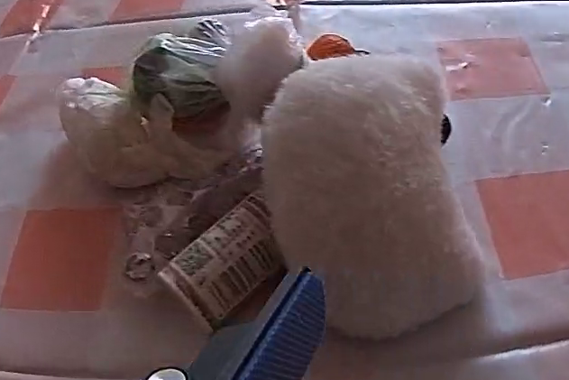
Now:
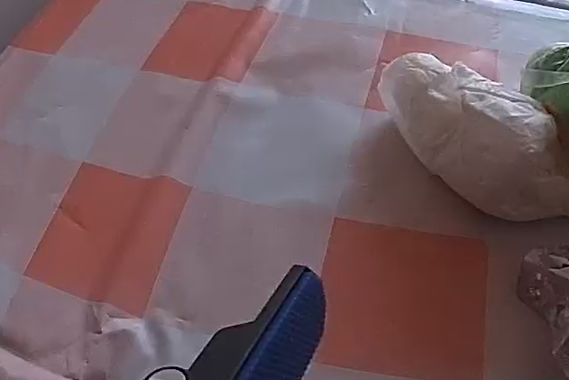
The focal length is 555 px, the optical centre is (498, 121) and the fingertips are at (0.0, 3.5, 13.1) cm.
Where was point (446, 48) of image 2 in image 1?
[115, 71]
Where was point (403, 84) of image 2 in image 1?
[60, 104]
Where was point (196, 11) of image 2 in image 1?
out of view
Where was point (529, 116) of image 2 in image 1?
[106, 102]
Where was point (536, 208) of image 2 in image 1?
[140, 174]
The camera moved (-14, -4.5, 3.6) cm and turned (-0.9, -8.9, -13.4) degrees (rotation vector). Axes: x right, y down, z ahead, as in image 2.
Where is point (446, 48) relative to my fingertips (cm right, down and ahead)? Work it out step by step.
Match in image 1: (115, 71)
Lens distortion: too large to triangulate
Depth ~ 27.0 cm
Right of the camera = (x - centre x) * depth / focal length = (446 - 498) * 27.0 / 555 = -2.5 cm
Down from the camera = (y - centre y) * depth / focal length = (48 - 121) * 27.0 / 555 = -3.6 cm
Offset = (right, down, depth) - fingertips = (-2.5, -3.6, 27.0) - (0.0, 3.5, 13.1) = (-2.5, -7.1, 13.9) cm
Between the fingers? no
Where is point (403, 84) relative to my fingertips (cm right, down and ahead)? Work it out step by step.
Match in image 1: (60, 104)
Lens distortion: too large to triangulate
Depth ~ 20.9 cm
Right of the camera = (x - centre x) * depth / focal length = (403 - 498) * 20.9 / 555 = -3.6 cm
Down from the camera = (y - centre y) * depth / focal length = (84 - 121) * 20.9 / 555 = -1.4 cm
Offset = (right, down, depth) - fingertips = (-3.6, -1.4, 20.9) - (0.0, 3.5, 13.1) = (-3.6, -4.9, 7.8) cm
Between the fingers? no
